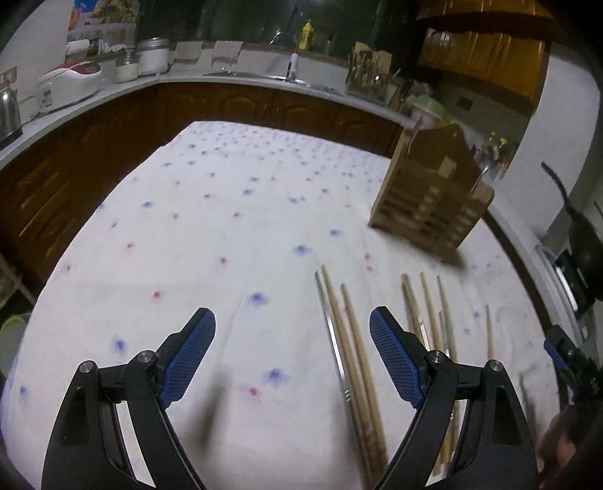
Relative to the camera, pixel <236, 84> sits at a depth of 98.4 cm.
Relative to the camera, pixel <126, 173> sits at a depth of 97.5 cm.
How much farther pixel <274, 287> is than pixel <302, 421> from the camera: 8.0 cm.
The depth at pixel <182, 258> is 21.2 cm.
The estimated depth of pixel <431, 96> from the camera is 133.4 cm.
